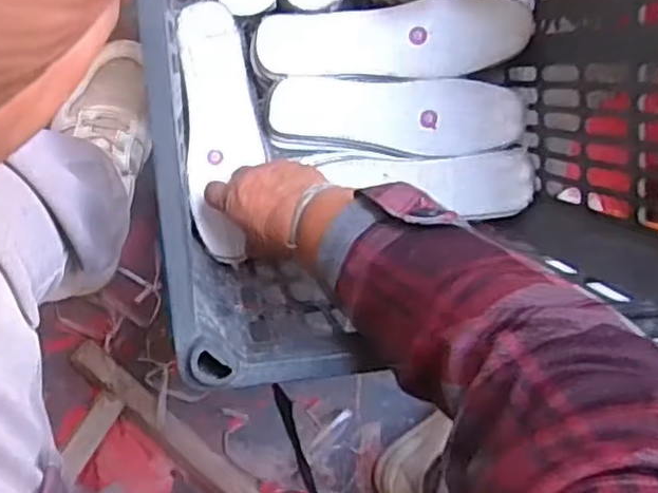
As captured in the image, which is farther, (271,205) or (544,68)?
(544,68)

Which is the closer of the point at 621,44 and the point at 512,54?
the point at 621,44

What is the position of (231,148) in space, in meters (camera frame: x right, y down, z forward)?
(-0.087, -0.087, 0.592)

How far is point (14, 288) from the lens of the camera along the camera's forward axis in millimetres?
277

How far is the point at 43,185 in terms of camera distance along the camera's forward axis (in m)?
0.35

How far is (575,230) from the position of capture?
0.58 meters

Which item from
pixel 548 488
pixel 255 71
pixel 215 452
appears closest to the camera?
pixel 548 488

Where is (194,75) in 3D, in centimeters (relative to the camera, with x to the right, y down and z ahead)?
(-11.6, -14.8, 56.7)

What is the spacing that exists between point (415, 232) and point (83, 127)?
321 millimetres

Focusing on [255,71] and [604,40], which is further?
[255,71]

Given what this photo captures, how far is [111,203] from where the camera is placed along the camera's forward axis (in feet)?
1.61

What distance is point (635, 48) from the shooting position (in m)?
0.51

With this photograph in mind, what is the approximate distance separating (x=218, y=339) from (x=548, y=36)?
392 millimetres

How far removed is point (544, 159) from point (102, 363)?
451 millimetres

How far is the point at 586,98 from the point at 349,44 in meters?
0.20

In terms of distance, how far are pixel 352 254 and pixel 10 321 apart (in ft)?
0.69

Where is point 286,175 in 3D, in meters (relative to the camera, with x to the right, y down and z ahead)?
(-0.033, -0.054, 0.515)

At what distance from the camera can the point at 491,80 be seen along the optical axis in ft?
2.23

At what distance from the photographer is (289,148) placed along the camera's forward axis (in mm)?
622

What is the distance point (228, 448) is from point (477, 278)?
455 mm

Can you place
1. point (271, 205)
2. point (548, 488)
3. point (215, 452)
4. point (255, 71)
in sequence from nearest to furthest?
point (548, 488) < point (271, 205) < point (255, 71) < point (215, 452)

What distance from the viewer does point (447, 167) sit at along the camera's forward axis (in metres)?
0.64

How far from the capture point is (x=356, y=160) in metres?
0.62
